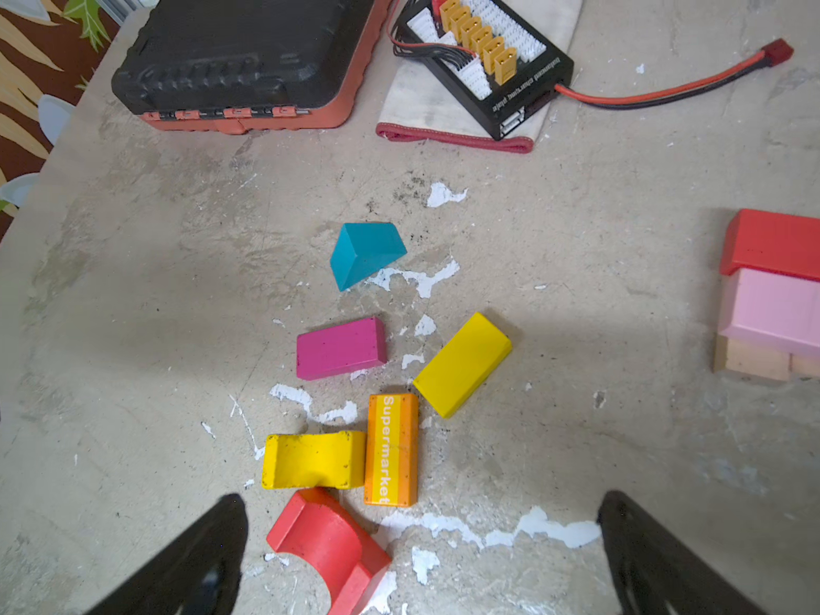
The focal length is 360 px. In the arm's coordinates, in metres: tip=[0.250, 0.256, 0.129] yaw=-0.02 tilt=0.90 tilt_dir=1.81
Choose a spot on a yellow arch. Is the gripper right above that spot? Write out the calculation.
Yellow arch: pixel (313, 459)
Going straight down, the gripper lands at: (481, 490)
Offset right in the image ≈ -0.101 m
Offset up in the image ≈ 0.016 m
Image right, in the arm's axes = (cos(yaw), sin(yaw)) = (cos(-0.02), sin(-0.02)) = (1.000, -0.020)
Image up, in the arm's axes = (-sin(yaw), cos(yaw)) = (0.020, 1.000)
Move = offset right × image right + offset up × image up = -0.101 × (1.000, -0.020) + 0.016 × (0.020, 1.000) = (-0.101, 0.018) m
Target = tip + move = (0.250, 0.256) + (-0.101, 0.018) = (0.149, 0.274) m
Distance to move = √((-0.101)² + 0.018²) = 0.103 m
Lined up (within 0.02 m)? 0.103 ≥ 0.02, so no
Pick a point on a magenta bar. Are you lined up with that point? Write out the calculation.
Magenta bar: pixel (341, 349)
Going straight down, the gripper lands at: (481, 490)
Offset right in the image ≈ -0.085 m
Offset up in the image ≈ 0.079 m
Image right, in the arm's axes = (cos(yaw), sin(yaw)) = (cos(-0.02), sin(-0.02)) = (1.000, -0.020)
Image up, in the arm's axes = (-sin(yaw), cos(yaw)) = (0.020, 1.000)
Move = offset right × image right + offset up × image up = -0.085 × (1.000, -0.020) + 0.079 × (0.020, 1.000) = (-0.083, 0.081) m
Target = tip + move = (0.250, 0.256) + (-0.083, 0.081) = (0.167, 0.337) m
Distance to move = √((-0.083)² + 0.081²) = 0.116 m
Lined up (within 0.02 m)? 0.116 ≥ 0.02, so no
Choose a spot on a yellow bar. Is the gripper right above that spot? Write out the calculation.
Yellow bar: pixel (461, 363)
Going straight down, the gripper lands at: (481, 490)
Offset right in the image ≈ -0.004 m
Offset up in the image ≈ 0.064 m
Image right, in the arm's axes = (cos(yaw), sin(yaw)) = (cos(-0.02), sin(-0.02)) = (1.000, -0.020)
Image up, in the arm's axes = (-sin(yaw), cos(yaw)) = (0.020, 1.000)
Move = offset right × image right + offset up × image up = -0.004 × (1.000, -0.020) + 0.064 × (0.020, 1.000) = (-0.003, 0.064) m
Target = tip + move = (0.250, 0.256) + (-0.003, 0.064) = (0.247, 0.320) m
Distance to move = √((-0.003)² + 0.064²) = 0.064 m
Lined up (within 0.02 m)? 0.064 ≥ 0.02, so no
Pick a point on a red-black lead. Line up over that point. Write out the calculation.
Red-black lead: pixel (669, 92)
Going straight down, the gripper lands at: (481, 490)
Offset right in the image ≈ 0.144 m
Offset up in the image ≈ 0.227 m
Image right, in the arm's axes = (cos(yaw), sin(yaw)) = (cos(-0.02), sin(-0.02)) = (1.000, -0.020)
Image up, in the arm's axes = (-sin(yaw), cos(yaw)) = (0.020, 1.000)
Move = offset right × image right + offset up × image up = 0.144 × (1.000, -0.020) + 0.227 × (0.020, 1.000) = (0.149, 0.224) m
Target = tip + move = (0.250, 0.256) + (0.149, 0.224) = (0.399, 0.480) m
Distance to move = √(0.149² + 0.224²) = 0.269 m
Lined up before moving (within 0.02 m)? 0.269 ≥ 0.02, so no
